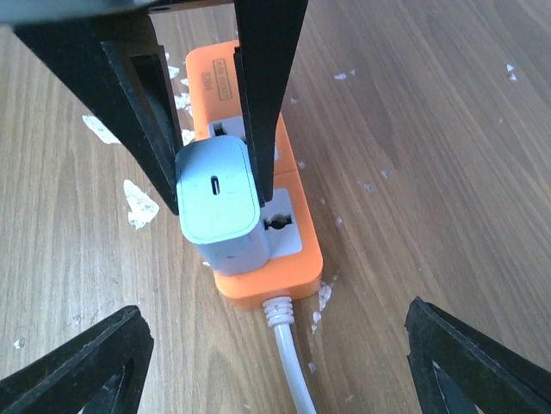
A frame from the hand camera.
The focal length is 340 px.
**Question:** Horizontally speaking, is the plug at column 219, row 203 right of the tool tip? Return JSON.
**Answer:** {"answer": false}

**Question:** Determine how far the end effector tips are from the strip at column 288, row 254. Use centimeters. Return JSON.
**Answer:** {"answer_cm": 5.7}

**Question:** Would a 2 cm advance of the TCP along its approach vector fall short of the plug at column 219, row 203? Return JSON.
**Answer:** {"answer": true}

